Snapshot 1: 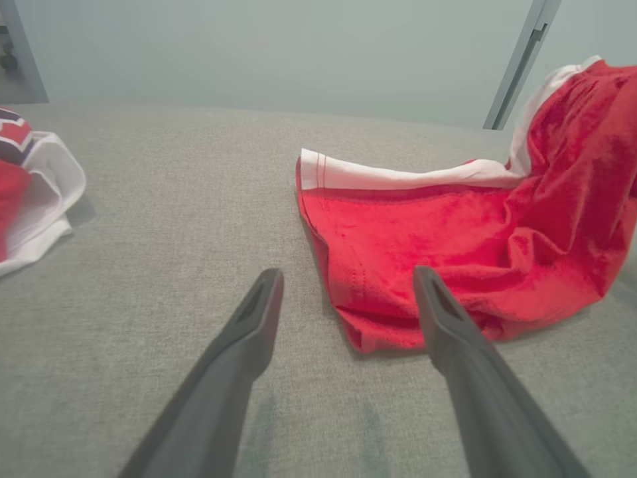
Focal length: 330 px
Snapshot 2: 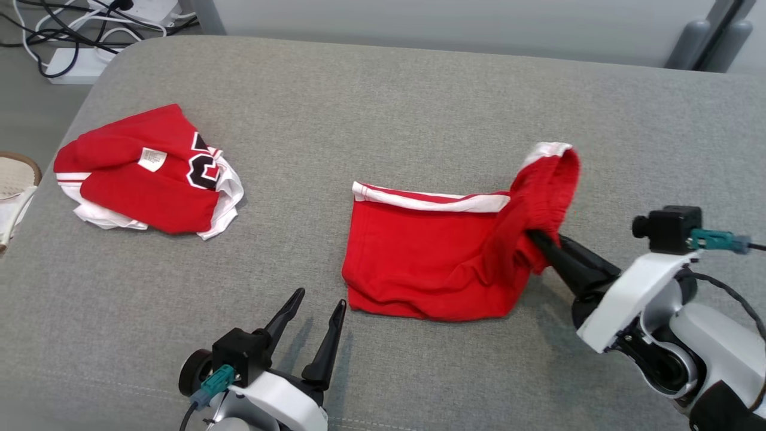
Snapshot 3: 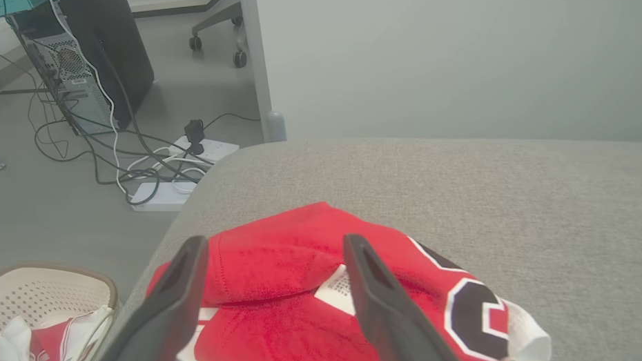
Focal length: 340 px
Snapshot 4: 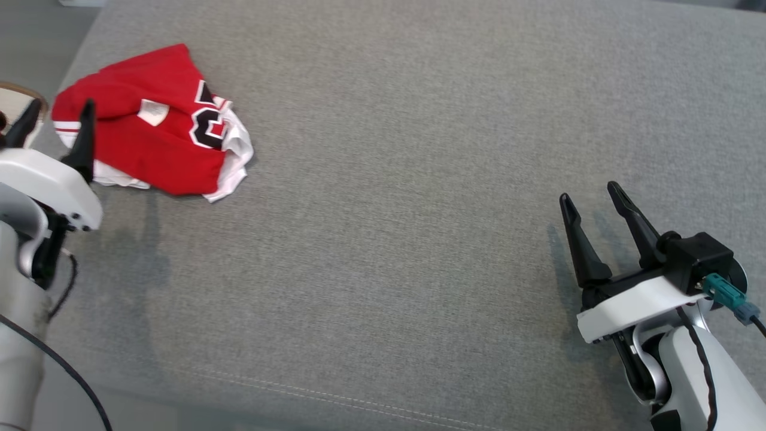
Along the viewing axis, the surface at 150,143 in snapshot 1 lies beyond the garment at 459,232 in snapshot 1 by 3.4 inches.
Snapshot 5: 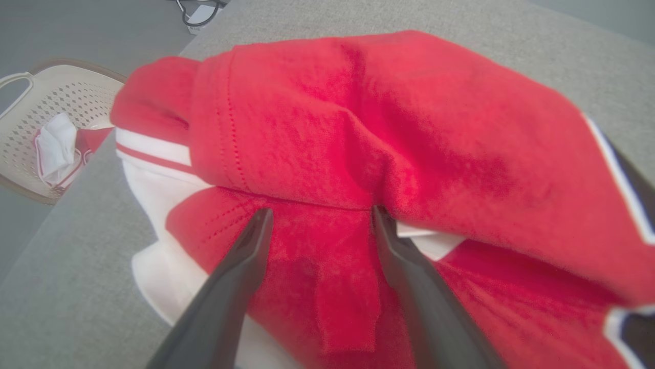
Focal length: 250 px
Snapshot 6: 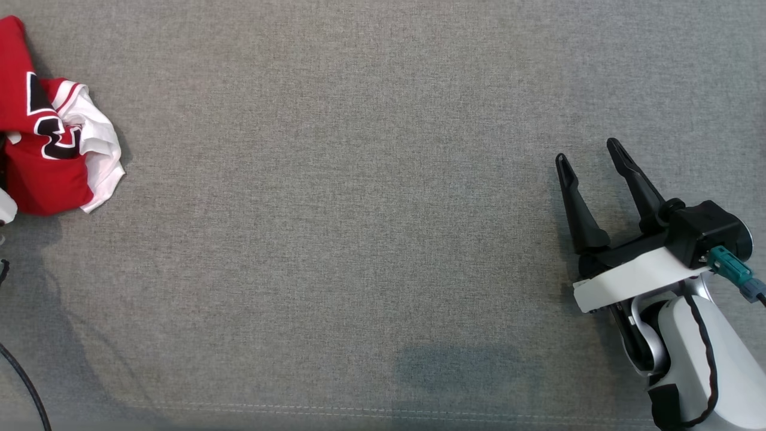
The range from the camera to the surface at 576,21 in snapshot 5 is 7.8 inches.
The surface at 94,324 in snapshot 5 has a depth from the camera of 4.2 inches.
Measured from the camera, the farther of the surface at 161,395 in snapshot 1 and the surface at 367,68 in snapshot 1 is the surface at 367,68 in snapshot 1.
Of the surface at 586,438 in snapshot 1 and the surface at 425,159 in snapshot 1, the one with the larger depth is the surface at 425,159 in snapshot 1.
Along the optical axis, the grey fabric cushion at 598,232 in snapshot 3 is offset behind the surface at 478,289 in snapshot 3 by 4.1 inches.
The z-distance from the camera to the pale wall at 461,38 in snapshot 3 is 22.5 inches.
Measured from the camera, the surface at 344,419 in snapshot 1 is 5.9 inches away.
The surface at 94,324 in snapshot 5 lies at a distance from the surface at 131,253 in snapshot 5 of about 1.3 inches.
